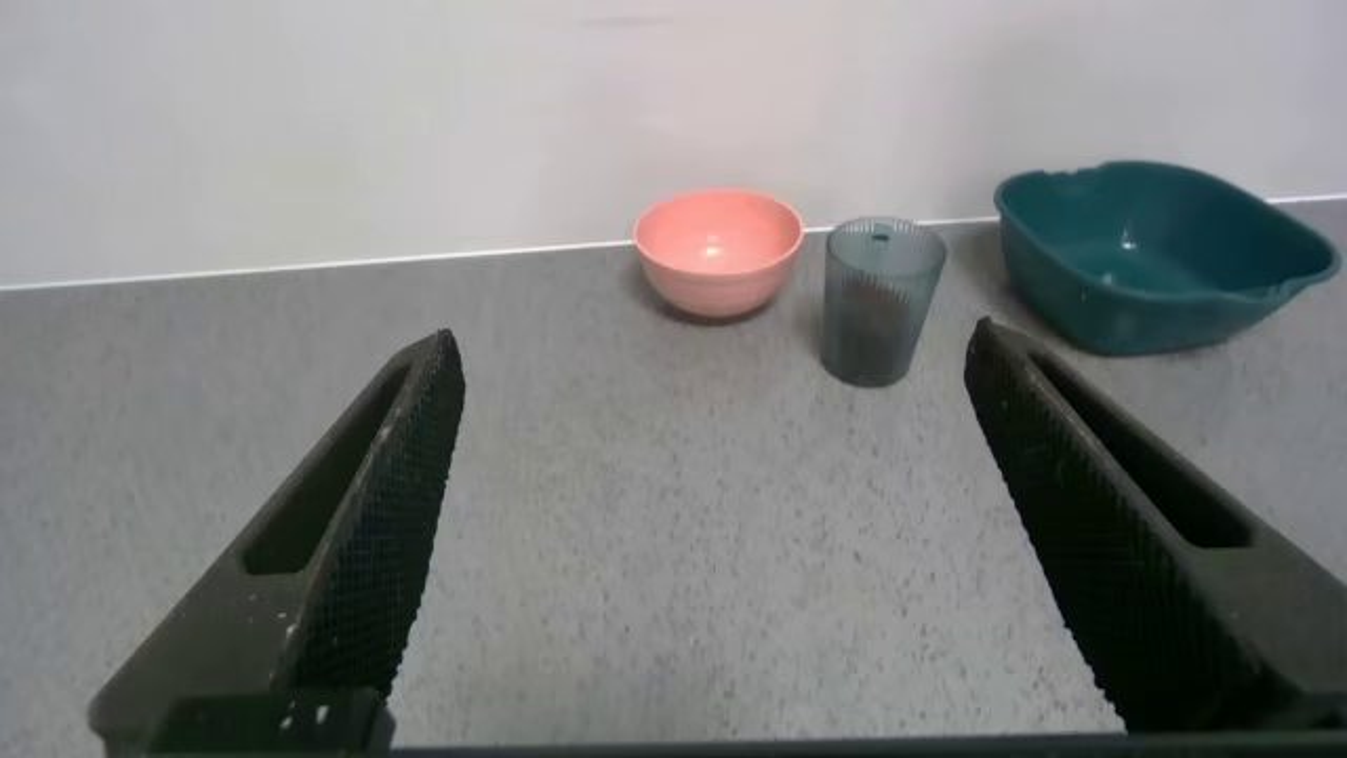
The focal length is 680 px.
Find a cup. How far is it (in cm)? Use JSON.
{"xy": [880, 300], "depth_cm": 47.8}
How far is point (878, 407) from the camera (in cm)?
51.7
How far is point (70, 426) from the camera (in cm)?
53.7
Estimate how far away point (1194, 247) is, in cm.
60.4
